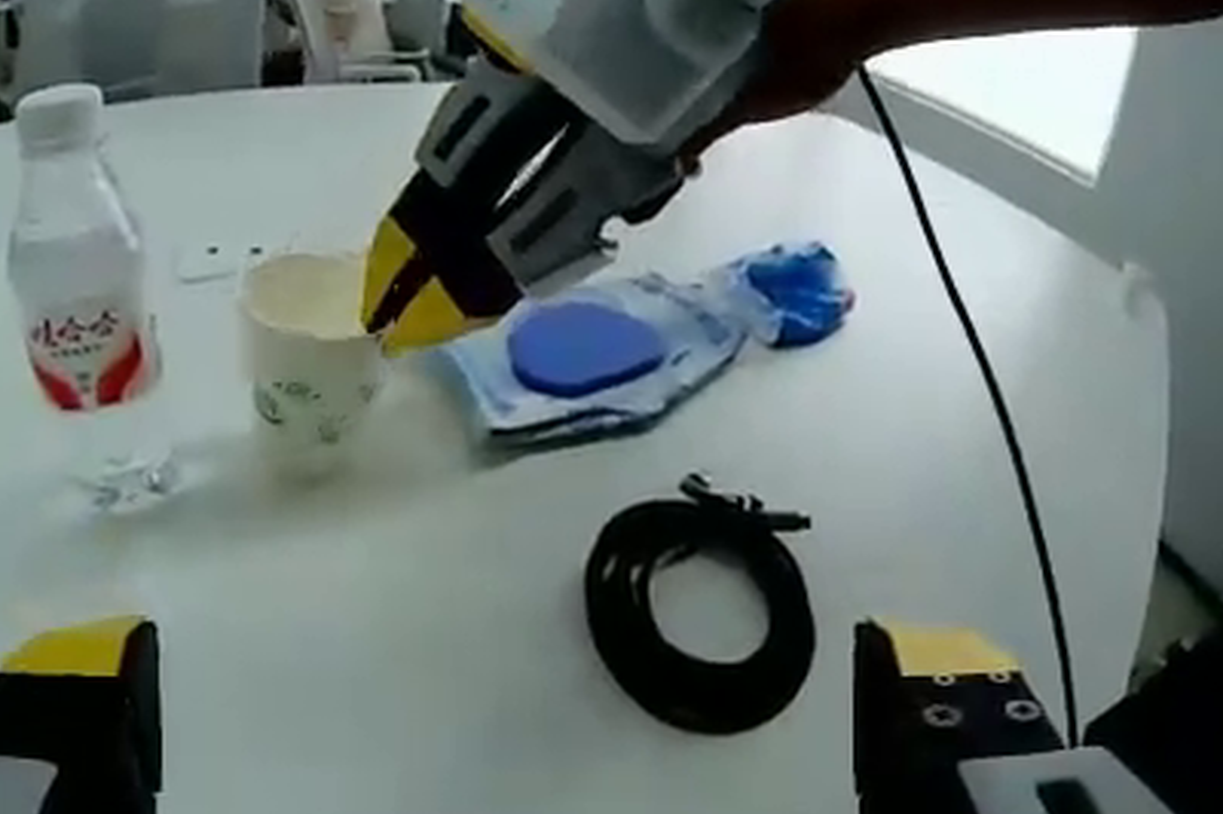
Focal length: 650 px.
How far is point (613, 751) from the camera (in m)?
0.196
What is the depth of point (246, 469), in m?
0.285
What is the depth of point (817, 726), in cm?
20.5
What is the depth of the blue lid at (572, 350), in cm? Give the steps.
True span ≈ 9.7 cm
Opposite edges: (509, 350), (665, 350)
Span in pixels = 665 - 509 = 156 px
Depth = focal length * true span / span in pixels = 650 * 9.7 / 156 = 40.4 cm
